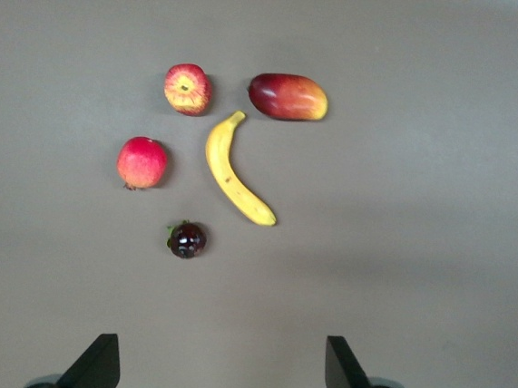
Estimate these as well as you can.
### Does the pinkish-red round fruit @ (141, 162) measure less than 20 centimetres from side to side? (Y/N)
Y

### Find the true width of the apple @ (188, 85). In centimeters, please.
6.9

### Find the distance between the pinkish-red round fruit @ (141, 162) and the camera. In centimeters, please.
52.7

